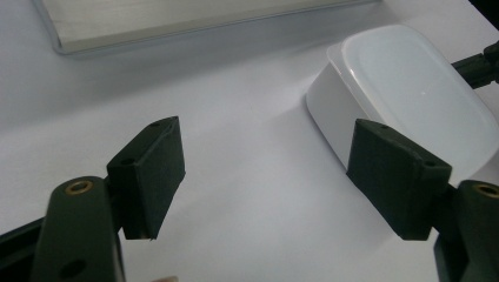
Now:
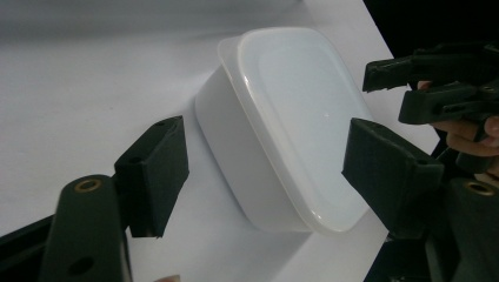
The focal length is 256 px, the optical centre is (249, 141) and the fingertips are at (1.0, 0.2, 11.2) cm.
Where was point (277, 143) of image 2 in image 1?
[383, 116]
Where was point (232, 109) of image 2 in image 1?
[340, 97]
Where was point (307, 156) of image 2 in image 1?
[410, 125]
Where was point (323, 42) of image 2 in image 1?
[412, 34]
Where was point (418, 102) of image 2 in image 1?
out of view
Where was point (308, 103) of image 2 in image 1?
[405, 84]
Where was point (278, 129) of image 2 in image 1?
[382, 105]
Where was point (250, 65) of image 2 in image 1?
[353, 60]
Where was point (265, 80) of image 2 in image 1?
[366, 70]
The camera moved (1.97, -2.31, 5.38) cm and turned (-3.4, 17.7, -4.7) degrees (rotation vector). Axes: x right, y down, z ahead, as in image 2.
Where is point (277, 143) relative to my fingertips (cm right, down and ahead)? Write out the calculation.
Same point in image 1: (383, 116)
Lens distortion: small
With the camera's turn undone = (383, 116) rotated by (3.4, -17.7, 4.7) degrees = (296, 111)
Parallax in y = 111 − 143 = -32 px
Pixels from centre = 111 − 141 = -30 px
Depth = (focal length × move down − pixels from centre × move ahead) ÷ parallax = (256 × (-2.31) − (-30) × 5.38) ÷ (-32) = (-591.36 − (-161.4)) ÷ (-32) = -429.96 ÷ (-32) = 13.4 cm
Right of the camera = (x − centre x) × depth ÷ focal length = (277 − 249) × 13.4 ÷ 256 = 1.5 cm
Down from the camera = (y − centre y) × depth ÷ focal length = (143 − 141) × 13.4 ÷ 256 = 0.1 cm
Offset = (right, down, depth) − fingertips = (1.5, 0.1, 13.4) − (1.0, 0.2, 11.2) = (0.5, -0.1, 2.2) cm
Between the fingers? no
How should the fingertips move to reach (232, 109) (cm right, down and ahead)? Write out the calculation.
Same point in image 1: (340, 97)
Lens distortion: small
With the camera's turn undone = (340, 97) rotated by (3.4, -17.7, 4.7) degrees = (262, 88)
Parallax in x = 262 − 232 = 30 px
Pixels from centre = 262 − 249 = 13 px
Depth = (focal length × move right − pixels from centre × move ahead) ÷ parallax = (256 × 1.97 − 13 × 5.38) ÷ 30 = (504.32 − 69.94) ÷ 30 = 434.38 ÷ 30 = 14.5 cm
Right of the camera = (x − centre x) × depth ÷ focal length = (232 − 249) × 14.5 ÷ 256 = -1.0 cm
Down from the camera = (y − centre y) × depth ÷ focal length = (109 − 141) × 14.5 ÷ 256 = -1.8 cm
Offset = (right, down, depth) − fingertips = (-1.0, -1.8, 14.5) − (1.0, 0.2, 11.2) = (-2.0, -2.0, 3.3) cm
Between the fingers? no
